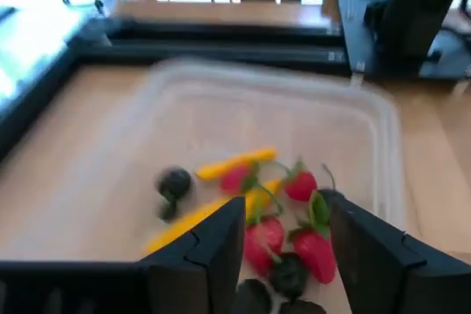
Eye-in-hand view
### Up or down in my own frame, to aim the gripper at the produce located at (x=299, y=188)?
Go down.

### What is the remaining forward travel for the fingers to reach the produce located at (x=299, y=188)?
8.5 centimetres ahead.

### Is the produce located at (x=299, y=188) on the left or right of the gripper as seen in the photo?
Right, that's it.

